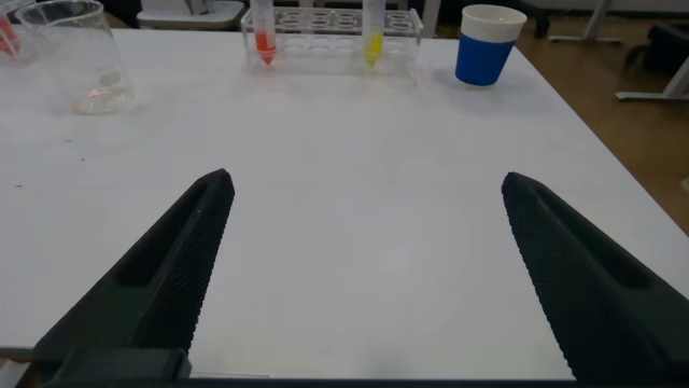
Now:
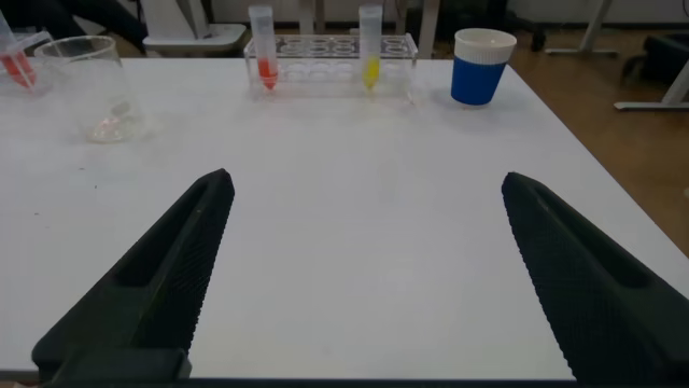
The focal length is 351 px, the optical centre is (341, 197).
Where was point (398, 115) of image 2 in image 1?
[401, 94]
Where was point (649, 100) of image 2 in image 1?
[651, 91]
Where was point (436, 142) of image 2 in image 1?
[439, 123]
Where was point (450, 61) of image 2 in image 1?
[455, 40]
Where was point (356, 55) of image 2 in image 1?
[359, 30]
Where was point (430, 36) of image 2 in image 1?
[432, 18]
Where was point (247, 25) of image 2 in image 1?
[245, 2]
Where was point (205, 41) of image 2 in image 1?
[201, 17]
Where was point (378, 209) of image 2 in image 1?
[378, 189]
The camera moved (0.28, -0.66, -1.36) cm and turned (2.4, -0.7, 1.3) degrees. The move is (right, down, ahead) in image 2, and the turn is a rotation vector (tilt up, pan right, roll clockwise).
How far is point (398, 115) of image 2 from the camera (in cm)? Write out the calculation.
In image 1: (401, 94)
Lens distortion: small
Corrected for the turn = (401, 94) rotated by (-2.4, 0.7, -1.3) degrees = (403, 108)
Parallax in y = 108 - 115 = -7 px, too small to triangulate
Depth by eye ≈ 48.8 cm
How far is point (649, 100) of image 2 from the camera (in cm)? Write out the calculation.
In image 1: (651, 91)
Lens distortion: small
Corrected for the turn = (651, 91) rotated by (-2.4, 0.7, -1.3) degrees = (653, 99)
Parallax in x = 653 - 649 = 4 px, too small to triangulate
Depth by eye ≈ 210.9 cm
